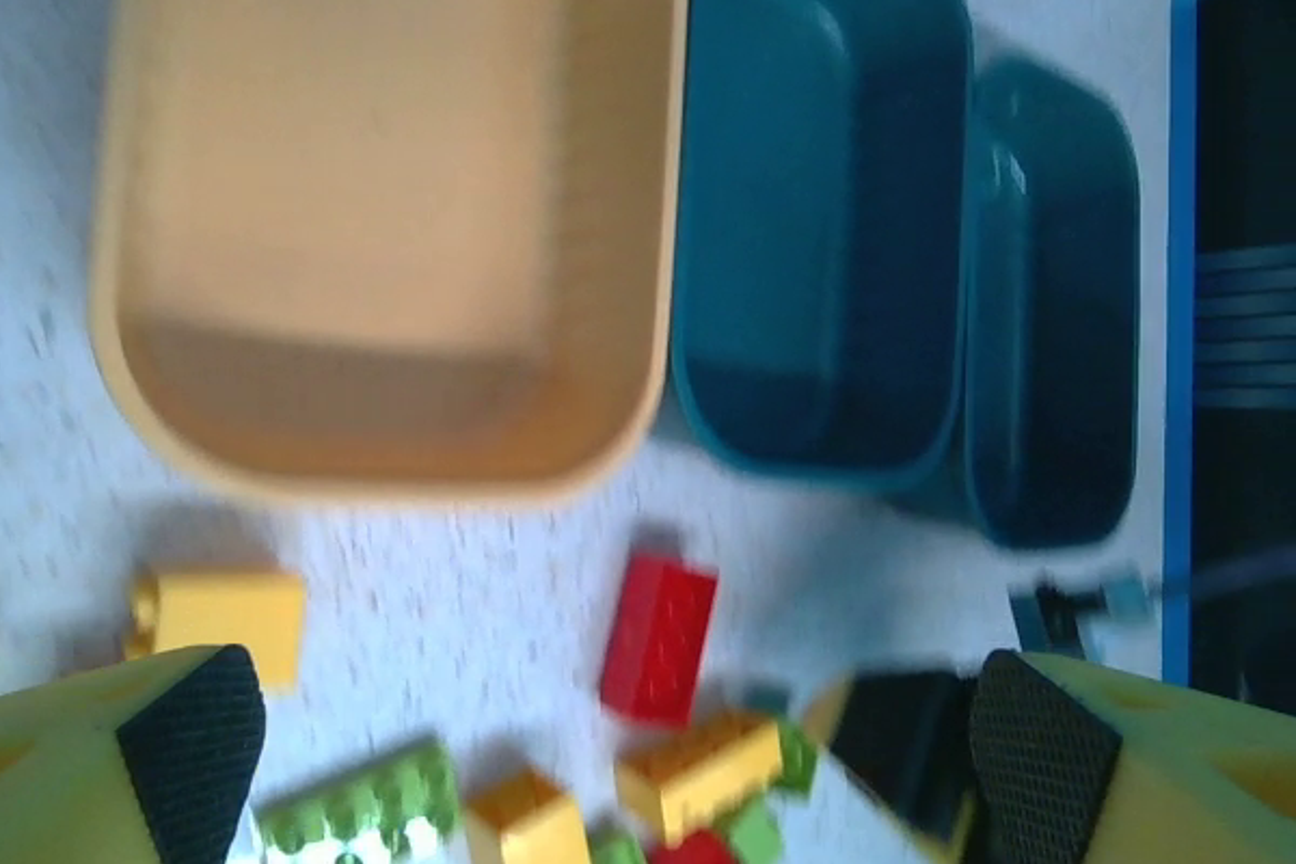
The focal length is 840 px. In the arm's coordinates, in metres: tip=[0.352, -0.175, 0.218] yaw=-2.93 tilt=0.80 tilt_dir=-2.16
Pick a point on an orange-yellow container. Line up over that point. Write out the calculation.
Orange-yellow container: pixel (385, 206)
Going straight down, the gripper lands at: (224, 520)
Gap right in the picture ~ 0.048 m
Gap up in the picture ~ 0.104 m
Picture right, in the arm's axes = (cos(yaw), sin(yaw)) = (cos(-2.93), sin(-2.93)) = (-0.978, -0.210)
Picture up, in the arm's axes = (-sin(yaw), cos(yaw)) = (0.210, -0.978)
Move = gap right * picture right + gap up * picture up = 0.048 * (-0.978, -0.210) + 0.104 * (0.210, -0.978) = (-0.025, -0.112) m
Goal = tip + move = (0.352, -0.175) + (-0.025, -0.112) = (0.327, -0.287) m
Length of the move = sqrt((-0.025)**2 + (-0.112)**2) = 0.115 m
Lined up to begin with (within 0.02 m)? 0.115 >= 0.02, so no
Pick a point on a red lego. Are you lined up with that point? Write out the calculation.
Red lego: pixel (655, 649)
Going straight down, the gripper lands at: (224, 520)
Gap right in the picture ~ 0.153 m
Gap up in the picture ~ -0.057 m
Picture right, in the arm's axes = (cos(yaw), sin(yaw)) = (cos(-2.93), sin(-2.93)) = (-0.978, -0.210)
Picture up, in the arm's axes = (-sin(yaw), cos(yaw)) = (0.210, -0.978)
Move = gap right * picture right + gap up * picture up = 0.153 * (-0.978, -0.210) + (-0.057) * (0.210, -0.978) = (-0.162, 0.024) m
Goal = tip + move = (0.352, -0.175) + (-0.162, 0.024) = (0.190, -0.151) m
Length of the move = sqrt((-0.162)**2 + 0.024**2) = 0.164 m
Lined up (within 0.02 m)? 0.164 >= 0.02, so no
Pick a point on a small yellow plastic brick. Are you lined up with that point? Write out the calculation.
Small yellow plastic brick: pixel (694, 778)
Going straight down, the gripper lands at: (224, 520)
Gap right in the picture ~ 0.166 m
Gap up in the picture ~ -0.108 m
Picture right, in the arm's axes = (cos(yaw), sin(yaw)) = (cos(-2.93), sin(-2.93)) = (-0.978, -0.210)
Picture up, in the arm's axes = (-sin(yaw), cos(yaw)) = (0.210, -0.978)
Move = gap right * picture right + gap up * picture up = 0.166 * (-0.978, -0.210) + (-0.108) * (0.210, -0.978) = (-0.185, 0.071) m
Goal = tip + move = (0.352, -0.175) + (-0.185, 0.071) = (0.167, -0.104) m
Length of the move = sqrt((-0.185)**2 + 0.071**2) = 0.198 m
Lined up (within 0.02 m)? 0.198 >= 0.02, so no
